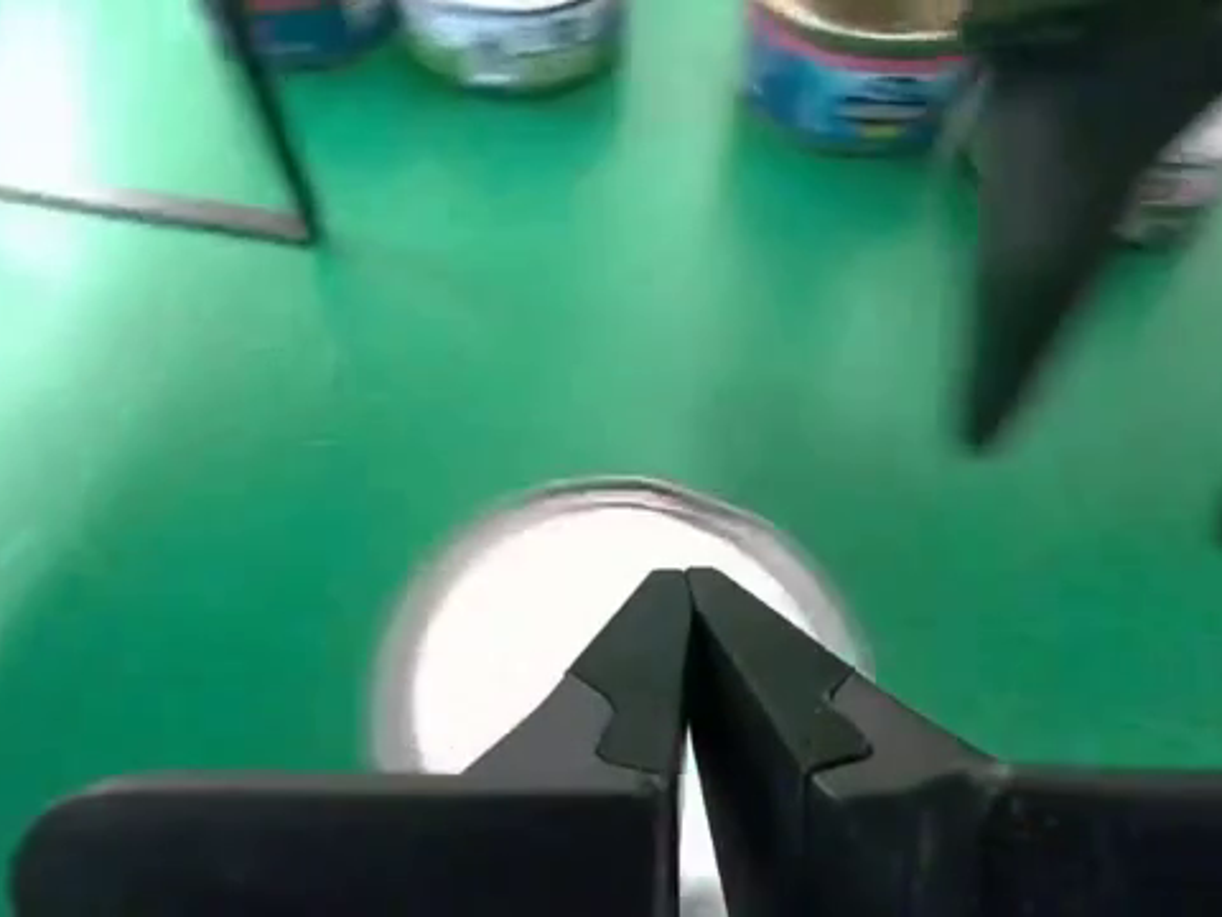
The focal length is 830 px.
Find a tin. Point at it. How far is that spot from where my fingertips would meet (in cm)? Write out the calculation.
Where the fingertips would meet: at (693, 609), depth ≈ 11.0 cm
Tin: at (523, 47), depth ≈ 27.8 cm
Ahead = object depth − fingertip depth = 27.8 − 11.0 = 16.8 cm
Right of the fingertips ≈ -4.2 cm
Down from the fingertips ≈ -16.1 cm
Distance = √(ahead² + right² + down²) = √(16.8² + (-4.2)² + (-16.1)²) = 23.6 cm
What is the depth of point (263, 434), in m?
0.214
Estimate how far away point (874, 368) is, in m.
0.228
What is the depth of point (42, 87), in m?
0.294
